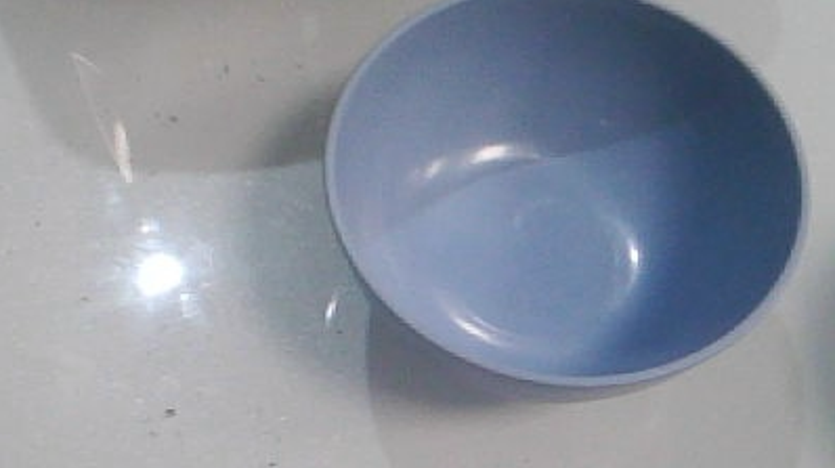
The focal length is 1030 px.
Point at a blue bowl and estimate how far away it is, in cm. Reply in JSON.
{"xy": [565, 177], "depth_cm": 34.2}
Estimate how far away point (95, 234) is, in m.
0.34
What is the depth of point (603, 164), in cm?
34.0
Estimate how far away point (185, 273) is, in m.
0.33
